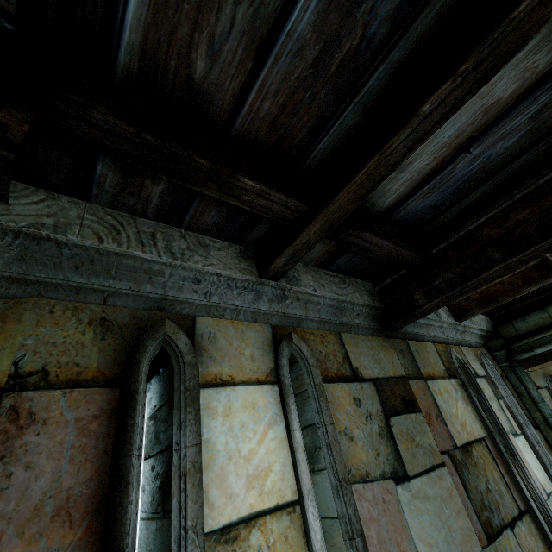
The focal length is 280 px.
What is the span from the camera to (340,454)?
70.8 inches

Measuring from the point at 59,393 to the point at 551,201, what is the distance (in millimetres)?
3279

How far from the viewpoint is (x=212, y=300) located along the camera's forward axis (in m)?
1.92

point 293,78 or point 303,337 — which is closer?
point 293,78

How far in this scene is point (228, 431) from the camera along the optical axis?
153 cm

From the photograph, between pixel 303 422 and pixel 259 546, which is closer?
pixel 259 546

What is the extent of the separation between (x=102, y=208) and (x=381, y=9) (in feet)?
5.67

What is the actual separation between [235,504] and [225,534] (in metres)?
0.11

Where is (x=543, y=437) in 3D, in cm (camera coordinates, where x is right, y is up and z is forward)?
(376, -227, 387)

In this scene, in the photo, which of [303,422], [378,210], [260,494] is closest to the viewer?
[260,494]

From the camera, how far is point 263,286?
2160 mm

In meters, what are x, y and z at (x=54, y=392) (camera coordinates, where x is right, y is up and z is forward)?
(-0.97, -0.51, 1.21)

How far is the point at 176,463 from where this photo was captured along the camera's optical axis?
1.32m

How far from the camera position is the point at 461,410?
9.96 ft

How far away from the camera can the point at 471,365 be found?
3.86 meters

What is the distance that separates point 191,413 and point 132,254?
951mm

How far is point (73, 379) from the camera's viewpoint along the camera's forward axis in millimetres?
1273

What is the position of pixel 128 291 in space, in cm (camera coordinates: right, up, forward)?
(-86, -9, 160)

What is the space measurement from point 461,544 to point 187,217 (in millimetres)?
3045

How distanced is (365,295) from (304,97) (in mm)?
2031

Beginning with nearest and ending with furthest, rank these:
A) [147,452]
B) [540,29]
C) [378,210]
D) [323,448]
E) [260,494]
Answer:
[540,29]
[260,494]
[147,452]
[323,448]
[378,210]

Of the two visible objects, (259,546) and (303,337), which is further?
(303,337)

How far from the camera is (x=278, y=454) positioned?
5.30ft
